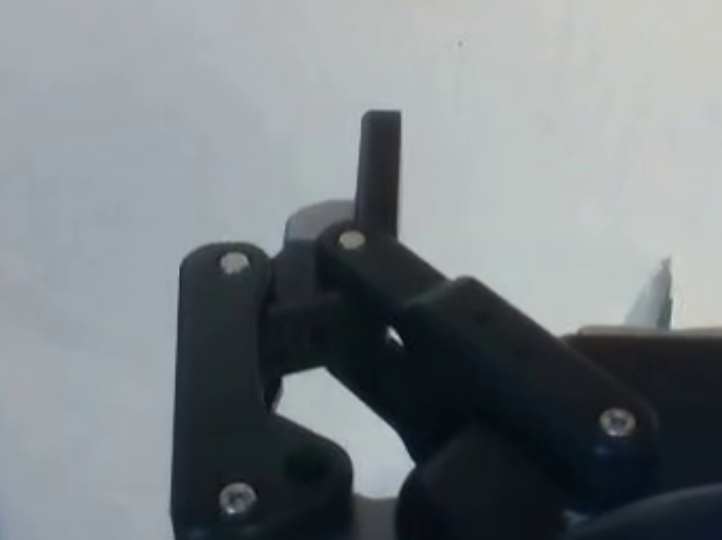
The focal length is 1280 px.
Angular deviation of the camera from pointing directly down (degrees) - 41°
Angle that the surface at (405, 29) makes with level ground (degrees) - 0°
